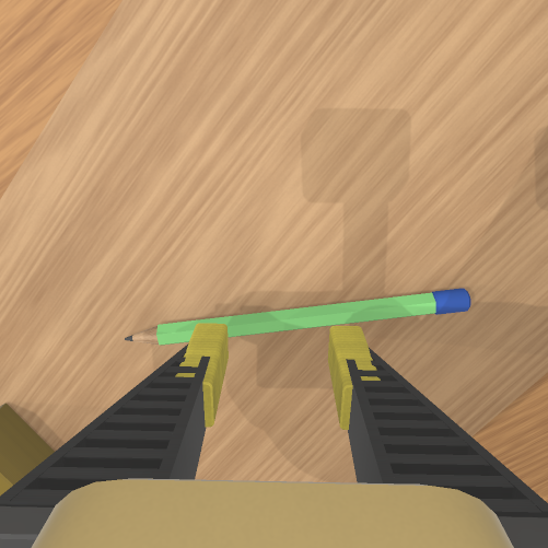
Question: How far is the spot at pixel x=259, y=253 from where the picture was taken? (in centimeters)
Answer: 16.1 centimeters.

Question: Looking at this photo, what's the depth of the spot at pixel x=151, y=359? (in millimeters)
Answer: 176 millimeters.

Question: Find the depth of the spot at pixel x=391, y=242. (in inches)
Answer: 6.3 inches.

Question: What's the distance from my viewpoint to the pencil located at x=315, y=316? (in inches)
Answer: 6.3 inches.

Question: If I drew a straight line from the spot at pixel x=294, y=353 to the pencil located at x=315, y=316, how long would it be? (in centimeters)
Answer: 2.4 centimeters.

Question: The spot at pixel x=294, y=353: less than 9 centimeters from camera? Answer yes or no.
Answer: No.

